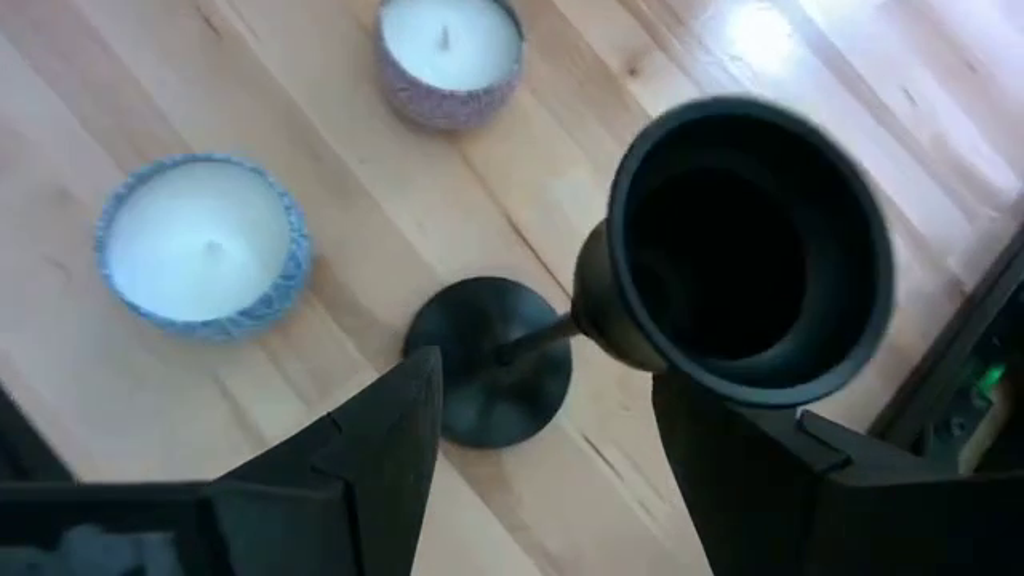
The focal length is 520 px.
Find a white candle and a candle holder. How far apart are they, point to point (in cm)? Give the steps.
White candle: pixel (453, 40), depth ≈ 20.8 cm
Candle holder: pixel (229, 327), depth ≈ 16.9 cm
Difference in the image plane ≈ 13.1 cm
Depth difference = 20.8 − 16.9 = 3.9 cm
Total distance = √(difference in the image plane² + depth difference²) = √(13.1² + 3.9²) = 13.7 cm
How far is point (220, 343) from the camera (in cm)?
19.3
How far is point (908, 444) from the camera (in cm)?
22.9
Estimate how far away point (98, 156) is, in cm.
19.6
